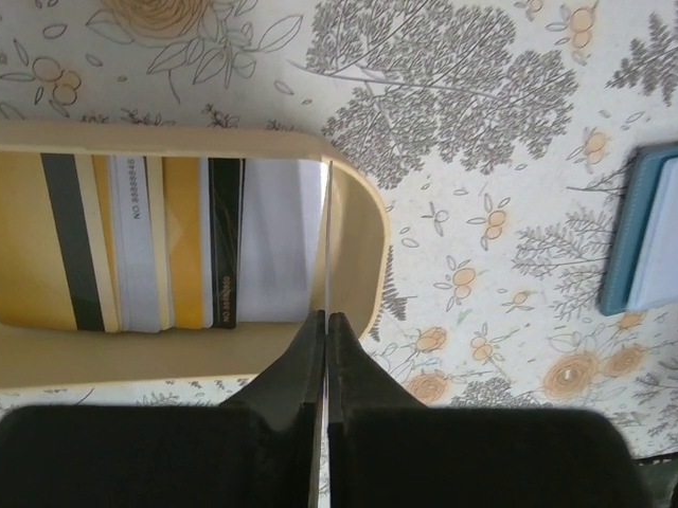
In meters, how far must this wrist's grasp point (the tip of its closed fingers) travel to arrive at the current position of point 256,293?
0.076

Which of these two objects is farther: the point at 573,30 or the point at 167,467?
the point at 573,30

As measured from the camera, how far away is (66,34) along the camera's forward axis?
165 millimetres

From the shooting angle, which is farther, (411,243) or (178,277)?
(411,243)

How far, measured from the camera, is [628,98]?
222 millimetres

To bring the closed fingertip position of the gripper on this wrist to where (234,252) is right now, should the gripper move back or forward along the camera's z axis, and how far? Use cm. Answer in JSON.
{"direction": "forward", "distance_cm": 5.2}

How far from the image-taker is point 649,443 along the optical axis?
1.218ft

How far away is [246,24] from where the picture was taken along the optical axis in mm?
175

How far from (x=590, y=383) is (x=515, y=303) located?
0.355 feet

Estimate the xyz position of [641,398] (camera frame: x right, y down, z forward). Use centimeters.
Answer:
(22.7, 10.9, 33.9)

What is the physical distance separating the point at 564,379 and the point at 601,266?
0.293 feet

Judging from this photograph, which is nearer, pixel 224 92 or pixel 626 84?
pixel 224 92

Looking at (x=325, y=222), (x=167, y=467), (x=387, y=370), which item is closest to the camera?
(x=167, y=467)

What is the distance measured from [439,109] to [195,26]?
0.107 m

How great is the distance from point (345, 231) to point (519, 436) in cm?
18.3

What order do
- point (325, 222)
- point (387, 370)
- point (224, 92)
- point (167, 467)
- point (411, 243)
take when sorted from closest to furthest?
point (167, 467)
point (224, 92)
point (325, 222)
point (411, 243)
point (387, 370)

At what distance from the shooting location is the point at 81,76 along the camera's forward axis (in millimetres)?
172

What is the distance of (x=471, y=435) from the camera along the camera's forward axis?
3.2 centimetres

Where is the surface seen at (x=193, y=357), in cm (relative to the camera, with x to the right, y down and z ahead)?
(-6.5, 4.6, 20.2)

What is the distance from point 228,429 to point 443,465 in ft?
0.049

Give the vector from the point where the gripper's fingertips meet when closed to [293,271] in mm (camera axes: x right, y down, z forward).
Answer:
(-18, -12, 65)

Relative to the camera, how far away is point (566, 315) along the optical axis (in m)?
0.283

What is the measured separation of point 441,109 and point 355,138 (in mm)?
41

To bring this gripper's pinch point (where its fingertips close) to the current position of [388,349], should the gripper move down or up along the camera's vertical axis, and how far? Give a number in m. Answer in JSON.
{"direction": "down", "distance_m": 0.036}

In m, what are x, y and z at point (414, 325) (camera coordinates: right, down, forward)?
(0.043, 0.041, 0.261)

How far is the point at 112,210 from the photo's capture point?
0.182 m

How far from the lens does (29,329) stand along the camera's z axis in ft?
0.674
